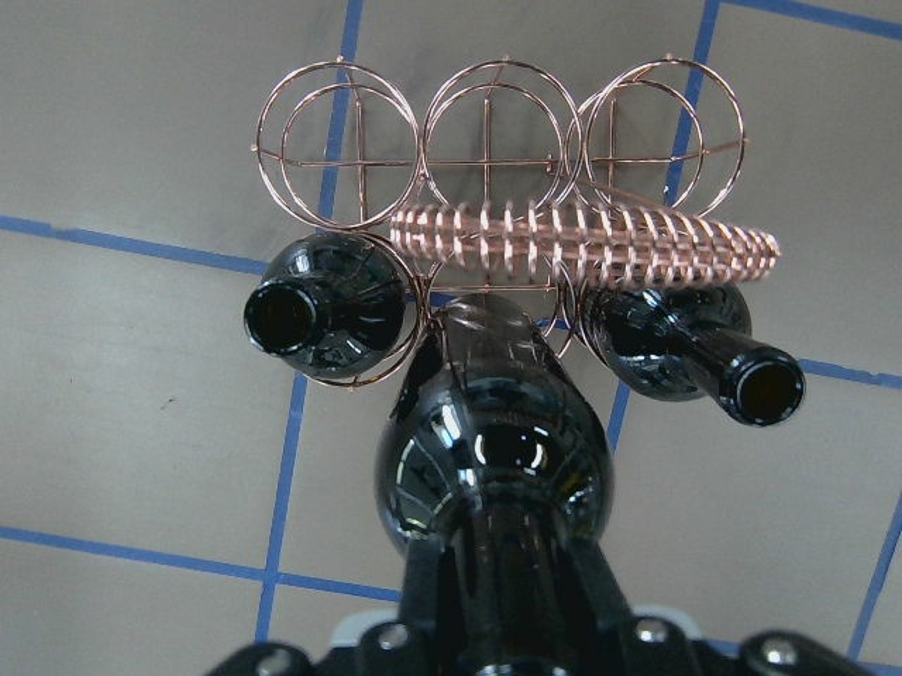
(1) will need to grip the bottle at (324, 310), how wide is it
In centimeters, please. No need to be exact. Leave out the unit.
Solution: 7
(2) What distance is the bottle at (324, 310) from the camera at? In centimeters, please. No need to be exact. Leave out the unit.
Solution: 22
